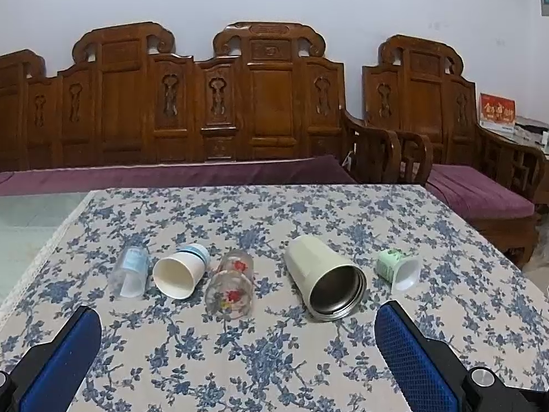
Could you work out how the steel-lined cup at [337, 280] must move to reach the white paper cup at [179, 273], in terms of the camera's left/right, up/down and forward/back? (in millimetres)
Left by 239 mm, up by 12 mm and forward by 5 mm.
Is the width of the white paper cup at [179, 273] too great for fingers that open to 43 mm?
Yes.
